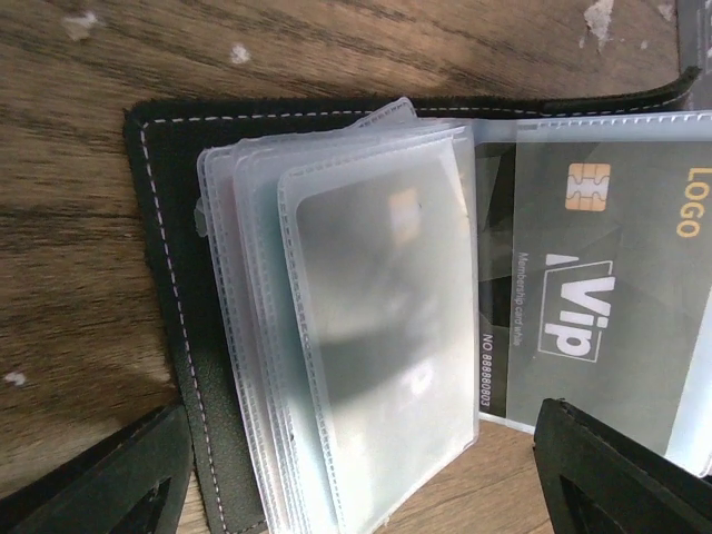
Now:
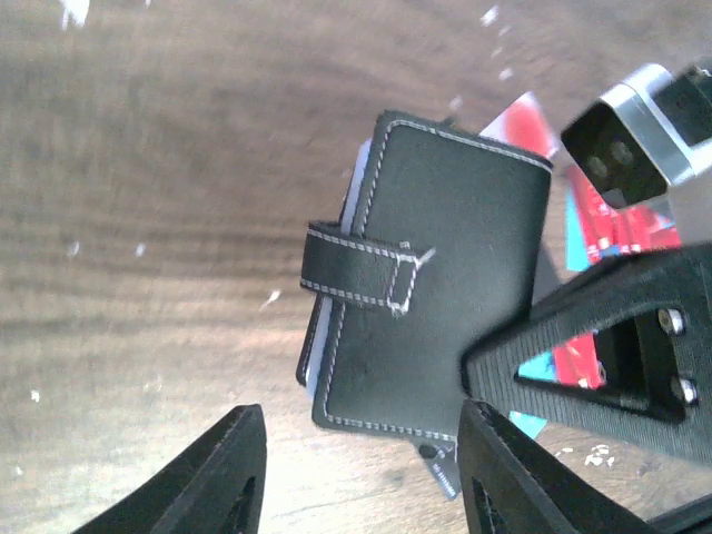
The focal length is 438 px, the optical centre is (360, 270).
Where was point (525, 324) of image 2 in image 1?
moved
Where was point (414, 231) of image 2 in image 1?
out of view
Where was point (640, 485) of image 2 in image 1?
out of view
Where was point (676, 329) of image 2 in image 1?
out of view
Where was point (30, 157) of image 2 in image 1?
out of view
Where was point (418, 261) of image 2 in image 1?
out of view
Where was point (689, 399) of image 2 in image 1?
out of view
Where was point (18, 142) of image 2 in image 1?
out of view
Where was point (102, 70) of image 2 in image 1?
out of view
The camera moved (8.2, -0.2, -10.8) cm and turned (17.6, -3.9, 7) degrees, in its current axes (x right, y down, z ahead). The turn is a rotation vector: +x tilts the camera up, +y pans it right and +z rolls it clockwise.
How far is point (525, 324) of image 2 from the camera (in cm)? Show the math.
In image 1: it moved, so can't triangulate
Depth by eye ≈ 14.6 cm
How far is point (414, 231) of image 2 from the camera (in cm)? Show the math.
In image 1: out of view, so can't triangulate
Depth by eye ≈ 14.1 cm
